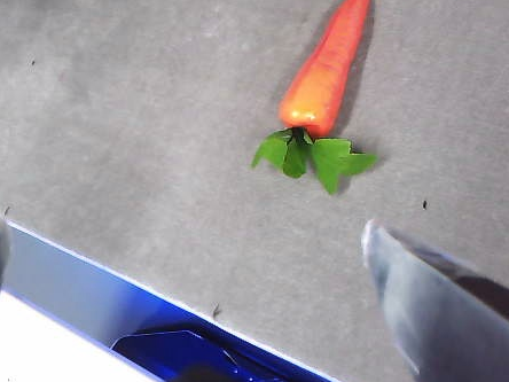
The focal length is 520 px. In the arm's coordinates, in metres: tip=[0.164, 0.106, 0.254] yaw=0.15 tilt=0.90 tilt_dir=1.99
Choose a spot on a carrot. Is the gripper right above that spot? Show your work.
Carrot: at (313, 99)
Where the gripper would land: (305, 343)
Gap right in the picture ≈ 0.025 m
Gap up in the picture ≈ 0.160 m
Picture right, in the arm's axes = (cos(yaw), sin(yaw)) = (cos(0.15), sin(0.15)) = (0.989, 0.149)
Picture up, in the arm's axes = (-sin(yaw), cos(yaw)) = (-0.149, 0.989)
Move = gap right × picture right + gap up × picture up = 0.025 × (0.989, 0.149) + 0.160 × (-0.149, 0.989) = (0.001, 0.162) m
Target = tip + move = (0.164, 0.106) + (0.001, 0.162) = (0.165, 0.268) m
Length of the move = √(0.001² + 0.162²) = 0.162 m
Lined up (within 0.02 m)? 0.162 ≥ 0.02, so no
